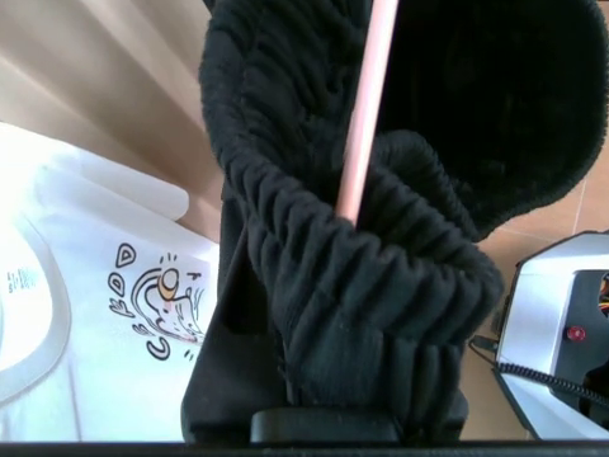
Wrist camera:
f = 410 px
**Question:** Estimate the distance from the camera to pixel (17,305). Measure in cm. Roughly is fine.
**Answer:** 34 cm

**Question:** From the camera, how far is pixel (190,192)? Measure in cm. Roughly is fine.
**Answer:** 93 cm

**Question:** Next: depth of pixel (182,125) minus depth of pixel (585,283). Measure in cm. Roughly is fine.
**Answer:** -16 cm

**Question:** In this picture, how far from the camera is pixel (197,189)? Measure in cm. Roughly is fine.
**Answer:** 95 cm

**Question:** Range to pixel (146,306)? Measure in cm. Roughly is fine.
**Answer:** 56 cm

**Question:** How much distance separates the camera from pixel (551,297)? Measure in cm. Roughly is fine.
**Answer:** 92 cm

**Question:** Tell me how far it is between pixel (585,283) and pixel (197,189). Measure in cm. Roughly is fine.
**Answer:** 86 cm

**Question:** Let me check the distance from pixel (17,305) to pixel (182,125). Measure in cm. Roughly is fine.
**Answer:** 49 cm

